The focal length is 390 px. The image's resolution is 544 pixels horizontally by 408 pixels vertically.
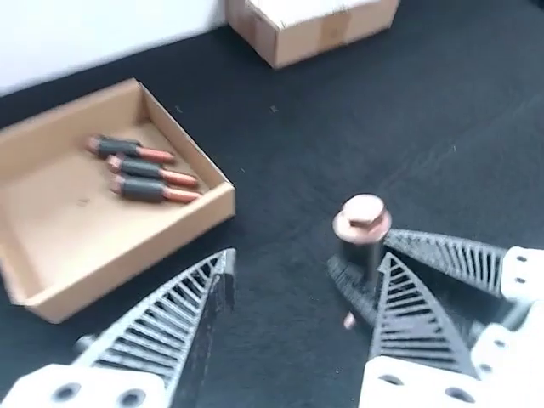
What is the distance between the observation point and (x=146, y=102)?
14.95 inches

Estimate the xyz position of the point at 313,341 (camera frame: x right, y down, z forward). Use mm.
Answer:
(35, 103, 278)

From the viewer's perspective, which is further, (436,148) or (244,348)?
(436,148)

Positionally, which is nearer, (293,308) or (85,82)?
(293,308)

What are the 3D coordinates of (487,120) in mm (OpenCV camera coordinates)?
(265, -91, 460)

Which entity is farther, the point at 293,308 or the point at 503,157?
the point at 503,157

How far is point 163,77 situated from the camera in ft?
1.410

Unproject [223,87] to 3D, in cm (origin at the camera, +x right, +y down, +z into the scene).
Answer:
(-4.5, -12.2, 43.1)

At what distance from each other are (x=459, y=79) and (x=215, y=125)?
32.9cm

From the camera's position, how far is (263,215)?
0.336 metres

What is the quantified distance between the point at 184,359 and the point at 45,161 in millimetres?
322

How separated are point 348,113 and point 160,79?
0.691ft

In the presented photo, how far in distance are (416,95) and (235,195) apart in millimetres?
273

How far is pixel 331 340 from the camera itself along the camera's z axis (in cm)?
27.9

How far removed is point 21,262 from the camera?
0.285m

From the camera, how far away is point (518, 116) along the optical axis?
1.535 feet

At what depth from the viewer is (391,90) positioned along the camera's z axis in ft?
1.535

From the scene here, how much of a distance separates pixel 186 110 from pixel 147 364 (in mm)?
350

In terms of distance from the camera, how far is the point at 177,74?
435 millimetres

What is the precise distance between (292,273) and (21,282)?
19.4 centimetres

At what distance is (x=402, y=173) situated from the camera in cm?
39.3
